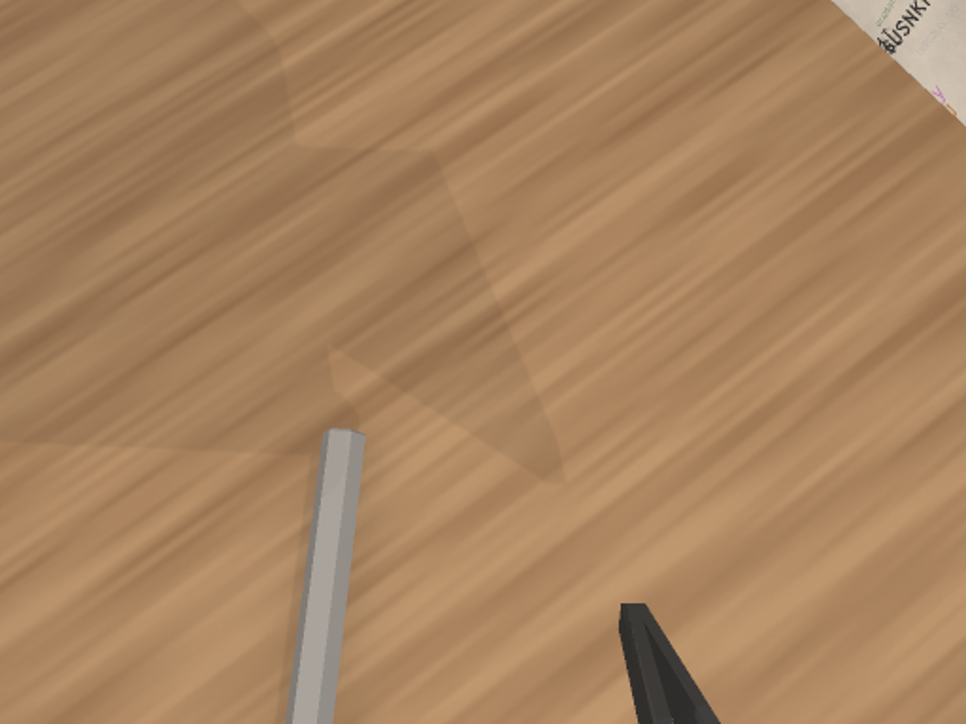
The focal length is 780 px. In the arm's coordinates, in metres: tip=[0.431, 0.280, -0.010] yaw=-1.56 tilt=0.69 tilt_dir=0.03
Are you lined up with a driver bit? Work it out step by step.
Driver bit: at (327, 579)
Spot straight below the gripper: (313, 606)
Gap right in the picture ≈ 0.002 m
Gap up in the picture ≈ 0.005 m
Picture right, in the arm's axes = (cos(yaw), sin(yaw)) = (cos(-1.56), sin(-1.56)) = (0.011, -1.000)
Picture up, in the arm's axes = (-sin(yaw), cos(yaw)) = (1.000, 0.011)
Move = gap right × picture right + gap up × picture up = 0.002 × (0.011, -1.000) + 0.005 × (1.000, 0.011) = (0.005, -0.002) m
New position = tip + move = (0.431, 0.280) + (0.005, -0.002) = (0.436, 0.278) m
Length of the move = √(0.005² + (-0.002)²) = 0.005 m
Lined up (within 0.02 m)? 0.005 < 0.02, so yes
